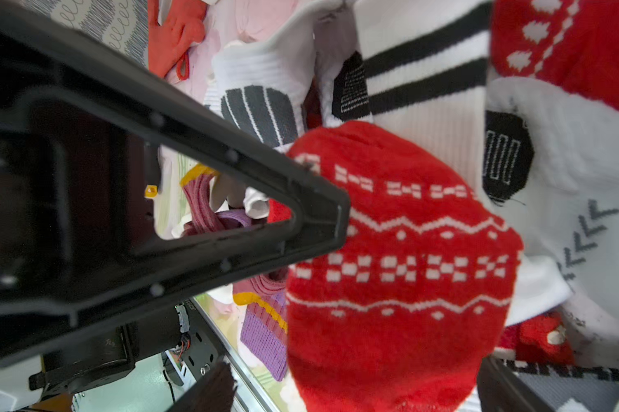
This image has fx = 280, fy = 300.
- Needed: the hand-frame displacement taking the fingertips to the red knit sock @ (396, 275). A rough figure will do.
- Move the gripper 1 cm to the right, 3 cm up and 1 cm forward.
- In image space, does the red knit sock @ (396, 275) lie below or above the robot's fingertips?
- The red knit sock @ (396, 275) appears above the robot's fingertips in the photo.
